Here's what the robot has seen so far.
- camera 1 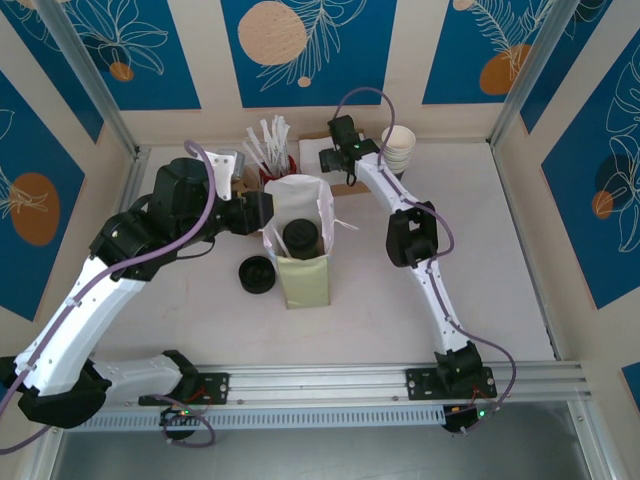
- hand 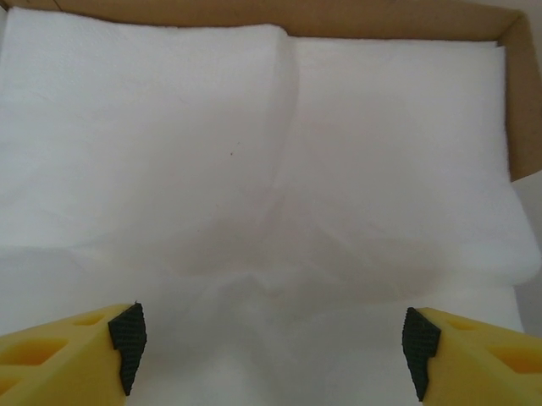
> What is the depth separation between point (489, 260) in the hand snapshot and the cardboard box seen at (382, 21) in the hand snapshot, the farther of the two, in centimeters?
2.4
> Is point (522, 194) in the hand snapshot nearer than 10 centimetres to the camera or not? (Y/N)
N
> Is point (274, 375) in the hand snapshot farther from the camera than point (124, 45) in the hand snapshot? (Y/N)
N
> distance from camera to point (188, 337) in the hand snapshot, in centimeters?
10.6
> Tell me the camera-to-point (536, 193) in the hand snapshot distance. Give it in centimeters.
14.6
